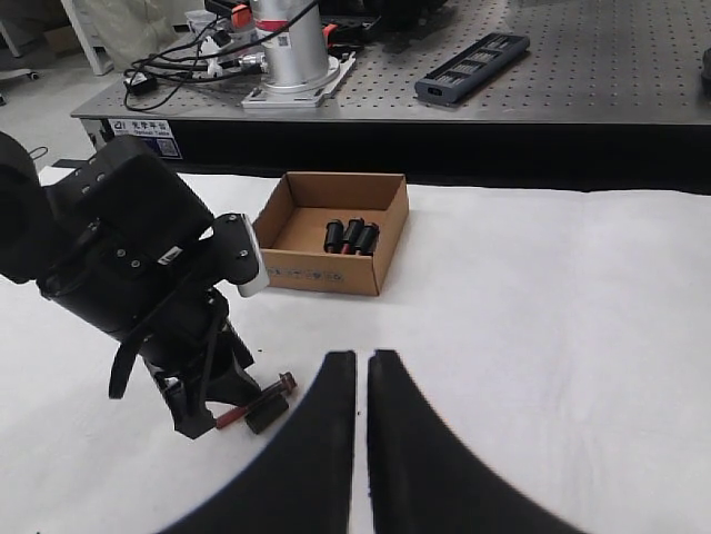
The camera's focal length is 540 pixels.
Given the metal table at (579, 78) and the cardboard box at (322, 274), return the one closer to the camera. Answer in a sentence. Out of the metal table at (579, 78) and the cardboard box at (322, 274), closest to the camera is the cardboard box.
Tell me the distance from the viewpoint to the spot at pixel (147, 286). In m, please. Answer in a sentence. From where the picture was taken, the spot at pixel (147, 286) is about 0.319 m away.
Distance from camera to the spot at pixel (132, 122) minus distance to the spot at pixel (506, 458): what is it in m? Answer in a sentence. The spot at pixel (132, 122) is farther from the camera than the spot at pixel (506, 458) by 0.479 m.
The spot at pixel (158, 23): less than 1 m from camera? no
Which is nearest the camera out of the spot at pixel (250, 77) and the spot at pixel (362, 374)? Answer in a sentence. Comparing the spot at pixel (250, 77) with the spot at pixel (362, 374), the nearer to the camera is the spot at pixel (362, 374).
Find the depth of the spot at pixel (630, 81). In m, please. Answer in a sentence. The spot at pixel (630, 81) appears at a camera distance of 0.677 m.
